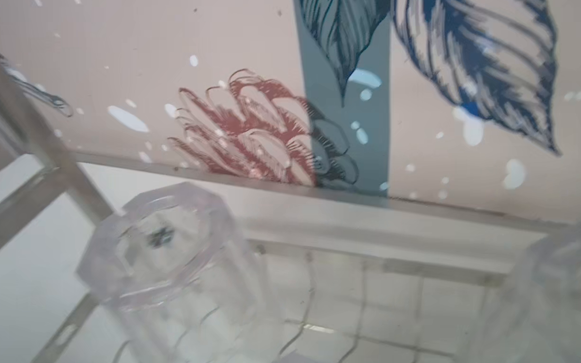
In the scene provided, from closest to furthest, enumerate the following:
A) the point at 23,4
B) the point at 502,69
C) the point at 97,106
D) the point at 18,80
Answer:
the point at 502,69, the point at 23,4, the point at 97,106, the point at 18,80

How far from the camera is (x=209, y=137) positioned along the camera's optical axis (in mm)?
425

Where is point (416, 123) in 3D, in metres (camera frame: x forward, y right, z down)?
(0.302, 0.120, -0.050)

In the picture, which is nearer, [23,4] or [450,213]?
[450,213]

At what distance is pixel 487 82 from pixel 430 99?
44mm

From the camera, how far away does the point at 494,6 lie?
23.4 centimetres

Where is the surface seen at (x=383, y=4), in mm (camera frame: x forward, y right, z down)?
(262, 75, -130)

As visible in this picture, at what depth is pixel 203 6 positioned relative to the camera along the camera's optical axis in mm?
327

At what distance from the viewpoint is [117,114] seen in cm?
47.3

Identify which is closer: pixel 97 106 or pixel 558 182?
pixel 558 182

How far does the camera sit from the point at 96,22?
391 millimetres

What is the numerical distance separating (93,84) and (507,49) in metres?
0.482

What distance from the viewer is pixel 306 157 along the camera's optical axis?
0.378 meters

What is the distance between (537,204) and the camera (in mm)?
291

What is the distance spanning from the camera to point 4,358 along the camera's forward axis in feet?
0.906

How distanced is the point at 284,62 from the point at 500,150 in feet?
0.707

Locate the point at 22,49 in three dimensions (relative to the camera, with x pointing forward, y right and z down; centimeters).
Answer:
(46.9, -36.7, -16.8)

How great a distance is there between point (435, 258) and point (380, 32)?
184mm

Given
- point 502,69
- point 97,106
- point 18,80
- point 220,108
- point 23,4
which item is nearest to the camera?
point 502,69

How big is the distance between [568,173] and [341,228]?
0.661 ft

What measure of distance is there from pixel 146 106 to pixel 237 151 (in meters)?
0.137

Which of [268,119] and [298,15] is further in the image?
[268,119]

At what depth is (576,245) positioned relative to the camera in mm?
99
